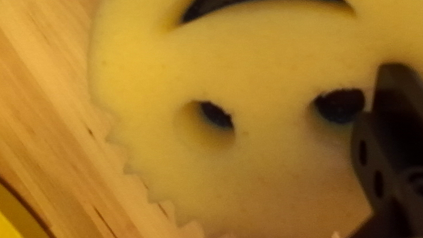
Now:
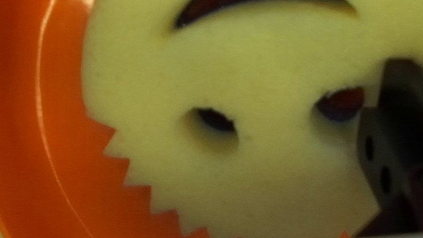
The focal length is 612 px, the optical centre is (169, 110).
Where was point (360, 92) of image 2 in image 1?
moved
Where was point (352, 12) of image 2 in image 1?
moved
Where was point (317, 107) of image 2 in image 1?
moved
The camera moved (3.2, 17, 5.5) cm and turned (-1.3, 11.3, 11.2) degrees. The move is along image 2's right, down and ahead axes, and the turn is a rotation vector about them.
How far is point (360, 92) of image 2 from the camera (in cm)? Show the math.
In image 1: it moved, so can't triangulate
Depth ≈ 16.2 cm
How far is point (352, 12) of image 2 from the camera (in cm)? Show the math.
In image 1: it moved, so can't triangulate
Depth ≈ 14.9 cm
